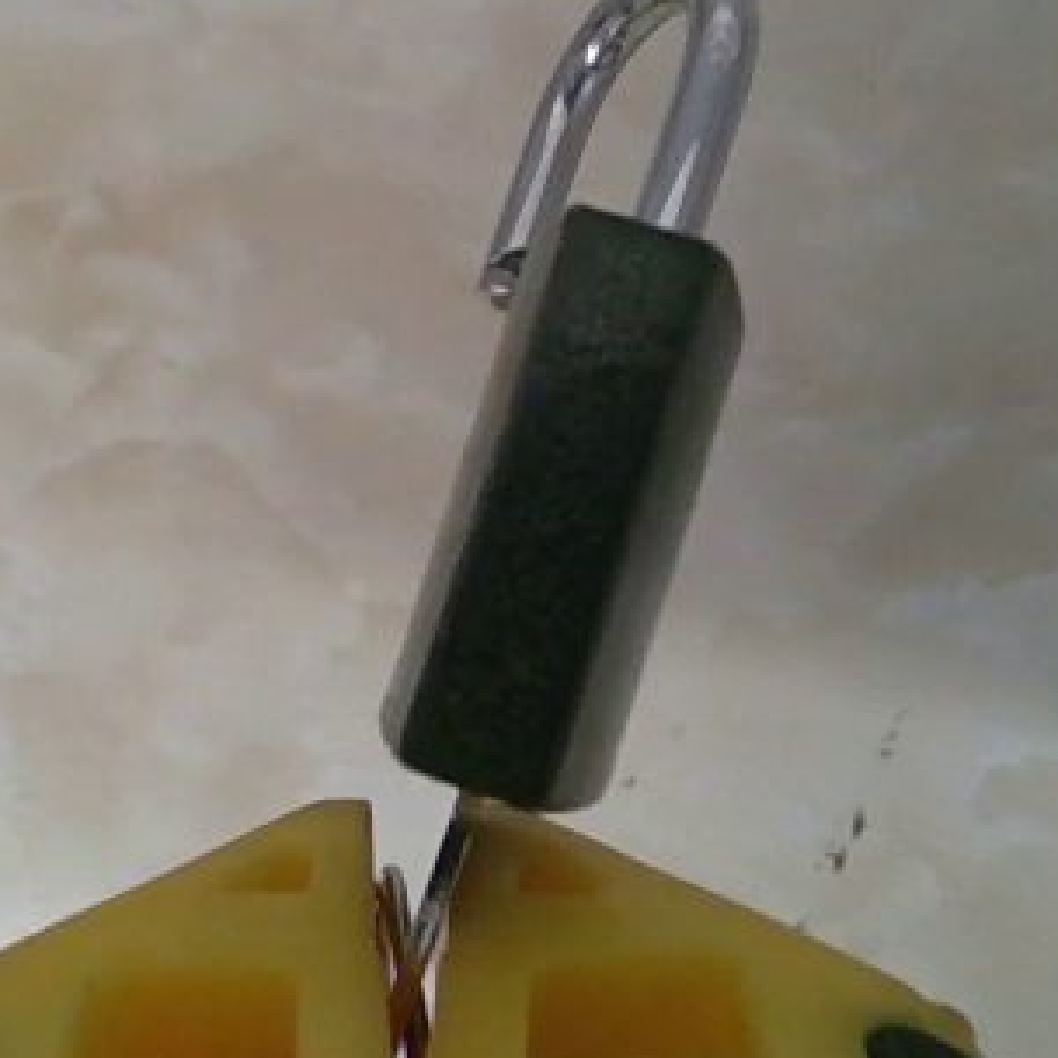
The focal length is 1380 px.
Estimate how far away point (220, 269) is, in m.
0.174
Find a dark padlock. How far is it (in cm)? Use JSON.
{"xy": [513, 683], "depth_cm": 6.7}
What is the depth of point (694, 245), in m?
0.067
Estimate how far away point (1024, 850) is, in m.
0.148
